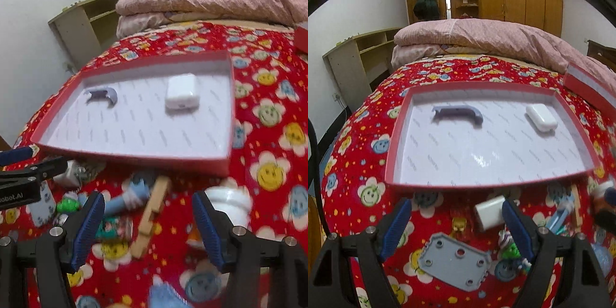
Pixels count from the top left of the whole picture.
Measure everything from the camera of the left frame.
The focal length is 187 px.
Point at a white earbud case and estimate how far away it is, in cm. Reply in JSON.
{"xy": [182, 91], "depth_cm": 20.9}
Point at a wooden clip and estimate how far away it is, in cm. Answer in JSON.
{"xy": [152, 213], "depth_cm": 15.6}
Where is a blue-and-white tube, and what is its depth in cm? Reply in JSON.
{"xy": [129, 198], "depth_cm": 15.9}
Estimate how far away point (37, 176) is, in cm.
14.3
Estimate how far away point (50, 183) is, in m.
0.23
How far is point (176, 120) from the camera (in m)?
0.21
